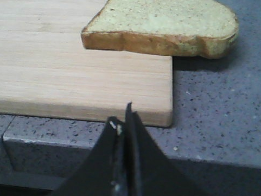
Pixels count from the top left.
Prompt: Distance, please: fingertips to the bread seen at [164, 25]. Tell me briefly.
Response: Around 159 millimetres, I'd say.

